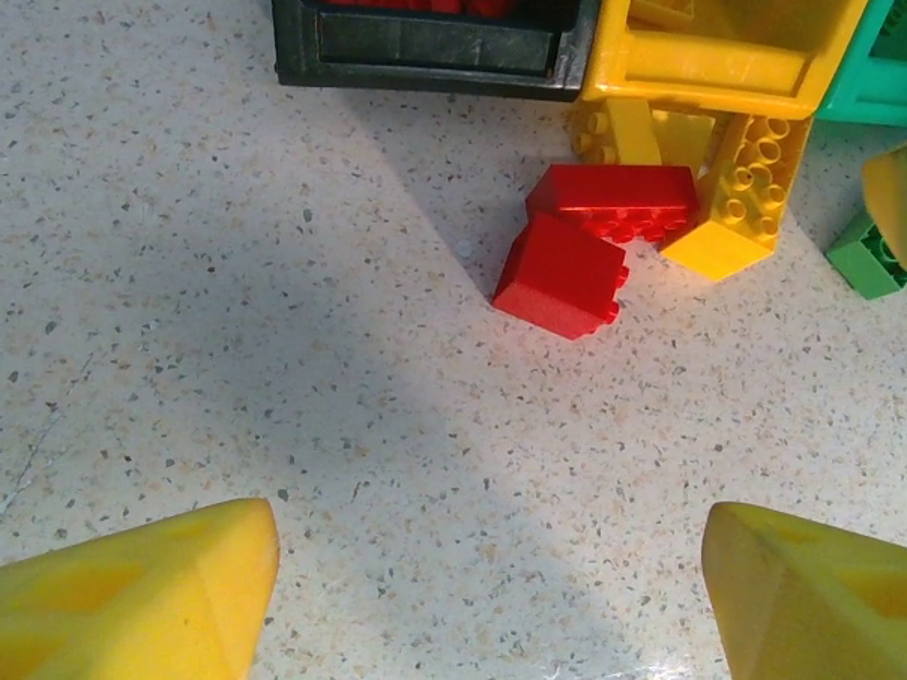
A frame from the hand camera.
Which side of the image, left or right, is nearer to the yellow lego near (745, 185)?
right
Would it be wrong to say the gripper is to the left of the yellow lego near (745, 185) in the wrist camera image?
no
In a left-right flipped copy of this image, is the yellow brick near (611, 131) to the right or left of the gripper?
left
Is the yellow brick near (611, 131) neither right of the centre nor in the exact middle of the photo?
no
